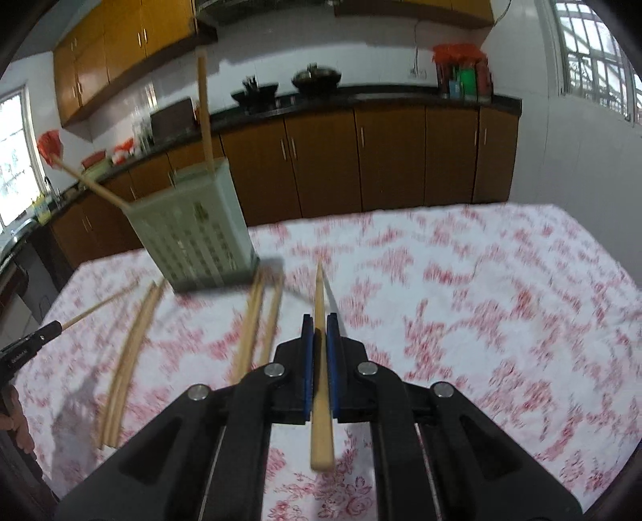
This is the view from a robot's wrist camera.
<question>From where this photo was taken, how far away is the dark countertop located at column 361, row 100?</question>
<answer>110.3 cm</answer>
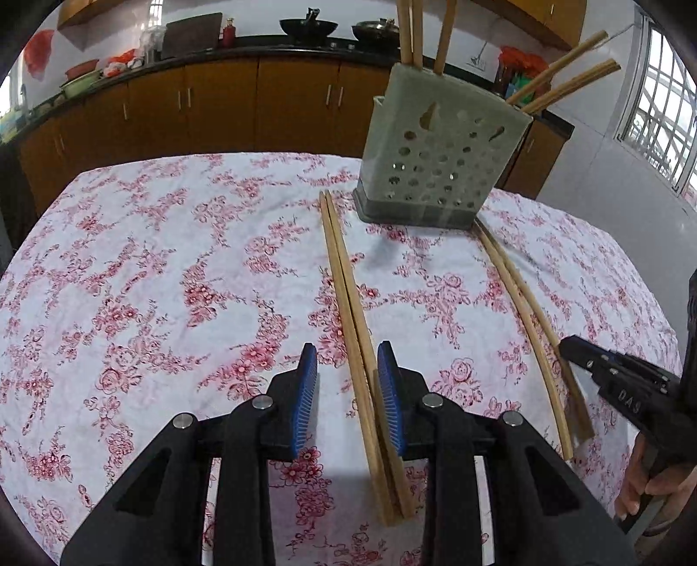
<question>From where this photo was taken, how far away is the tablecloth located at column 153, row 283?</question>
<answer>15.8 cm</answer>
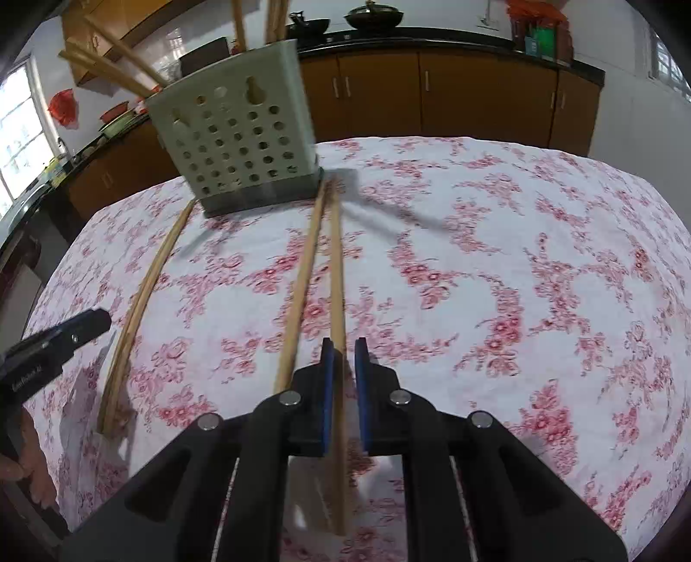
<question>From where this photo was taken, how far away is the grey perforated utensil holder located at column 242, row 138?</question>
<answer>18.5 cm</answer>
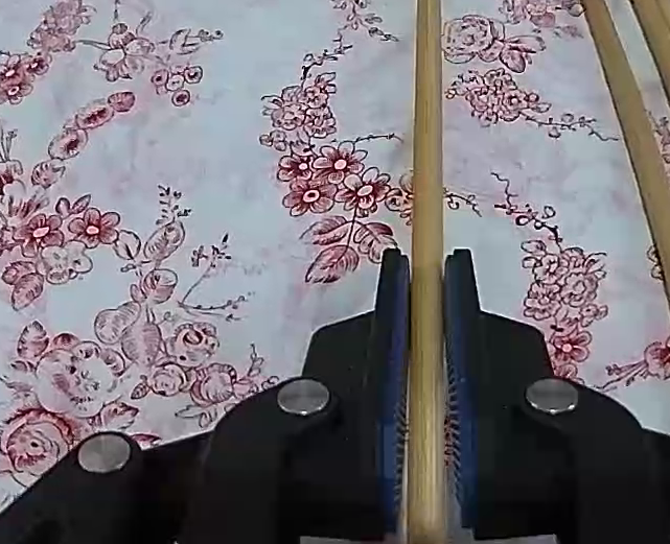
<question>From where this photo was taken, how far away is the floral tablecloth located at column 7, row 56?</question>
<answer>16.0 cm</answer>
